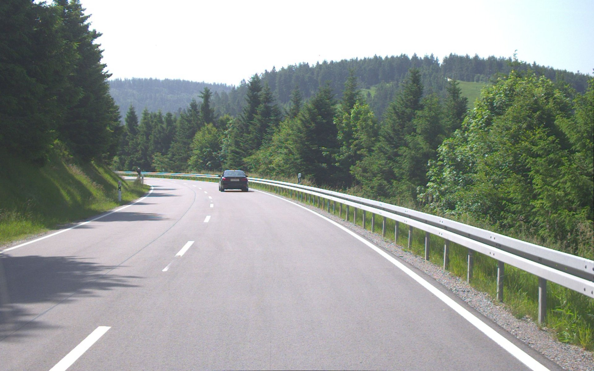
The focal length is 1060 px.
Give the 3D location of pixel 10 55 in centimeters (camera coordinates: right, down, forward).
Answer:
(-1012, -447, 3776)

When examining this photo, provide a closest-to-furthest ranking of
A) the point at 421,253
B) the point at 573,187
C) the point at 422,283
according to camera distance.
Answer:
the point at 422,283
the point at 421,253
the point at 573,187

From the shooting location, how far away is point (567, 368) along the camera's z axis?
8406 mm

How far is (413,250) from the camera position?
20216mm

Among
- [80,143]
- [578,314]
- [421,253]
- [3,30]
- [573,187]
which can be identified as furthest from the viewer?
[80,143]

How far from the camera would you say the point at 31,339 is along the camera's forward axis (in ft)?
31.3

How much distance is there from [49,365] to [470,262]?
29.0 feet

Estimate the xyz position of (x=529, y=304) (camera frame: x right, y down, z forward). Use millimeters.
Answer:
(2597, 1354, 11728)

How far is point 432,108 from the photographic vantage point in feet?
221

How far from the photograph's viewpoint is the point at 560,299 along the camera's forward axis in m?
11.4

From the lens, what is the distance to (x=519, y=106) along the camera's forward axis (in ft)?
141

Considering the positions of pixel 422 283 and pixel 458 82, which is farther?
pixel 458 82

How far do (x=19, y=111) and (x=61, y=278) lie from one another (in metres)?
24.1

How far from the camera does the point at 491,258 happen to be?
1477 centimetres

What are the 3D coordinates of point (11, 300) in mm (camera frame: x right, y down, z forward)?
(-3342, 1400, 12516)

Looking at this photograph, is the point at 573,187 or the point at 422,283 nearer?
the point at 422,283

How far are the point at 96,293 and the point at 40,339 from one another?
3366 mm

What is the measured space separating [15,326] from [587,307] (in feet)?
18.0

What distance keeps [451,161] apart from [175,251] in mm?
27082

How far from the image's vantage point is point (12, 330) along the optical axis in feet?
33.3

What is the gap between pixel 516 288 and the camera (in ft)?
42.9

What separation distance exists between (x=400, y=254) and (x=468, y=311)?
7699 millimetres

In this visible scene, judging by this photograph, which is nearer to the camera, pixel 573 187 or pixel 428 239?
pixel 428 239
